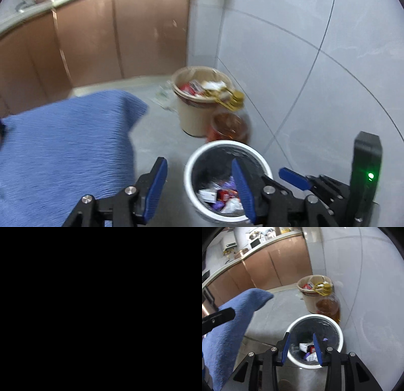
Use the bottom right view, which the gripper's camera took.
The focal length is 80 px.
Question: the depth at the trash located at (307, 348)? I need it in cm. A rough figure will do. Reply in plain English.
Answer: The trash located at (307, 348) has a depth from the camera of 37 cm.

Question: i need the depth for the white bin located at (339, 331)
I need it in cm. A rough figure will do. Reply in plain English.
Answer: Looking through the camera, the white bin located at (339, 331) is about 29 cm away.

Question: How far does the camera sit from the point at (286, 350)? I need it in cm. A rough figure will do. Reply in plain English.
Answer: From the viewpoint of this photo, the point at (286, 350) is 8 cm away.

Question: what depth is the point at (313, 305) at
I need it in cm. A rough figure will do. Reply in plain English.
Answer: The depth of the point at (313, 305) is 61 cm.

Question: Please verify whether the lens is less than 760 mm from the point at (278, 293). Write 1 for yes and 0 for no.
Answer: 0

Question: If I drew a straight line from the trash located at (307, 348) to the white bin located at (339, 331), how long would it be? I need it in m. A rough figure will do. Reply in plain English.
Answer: The 3D distance between the trash located at (307, 348) and the white bin located at (339, 331) comes to 0.18 m.

